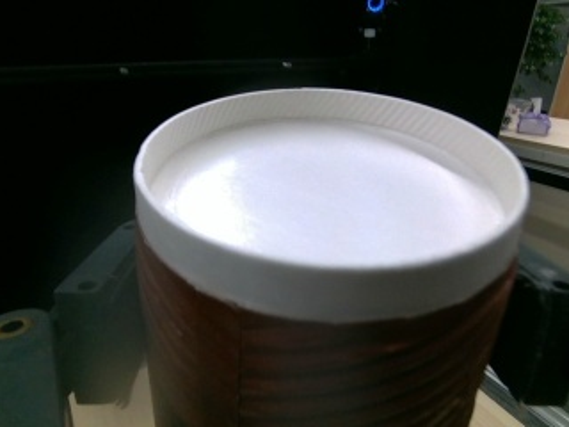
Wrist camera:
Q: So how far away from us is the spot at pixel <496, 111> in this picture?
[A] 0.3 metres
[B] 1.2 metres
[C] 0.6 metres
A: [B] 1.2 metres
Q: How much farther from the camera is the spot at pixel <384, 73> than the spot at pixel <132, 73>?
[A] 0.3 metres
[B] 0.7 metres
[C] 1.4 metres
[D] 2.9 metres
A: [A] 0.3 metres
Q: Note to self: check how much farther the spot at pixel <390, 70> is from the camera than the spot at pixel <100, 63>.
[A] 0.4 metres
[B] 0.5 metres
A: [A] 0.4 metres
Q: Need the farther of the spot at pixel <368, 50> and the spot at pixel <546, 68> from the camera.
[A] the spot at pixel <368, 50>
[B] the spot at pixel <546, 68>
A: [B] the spot at pixel <546, 68>
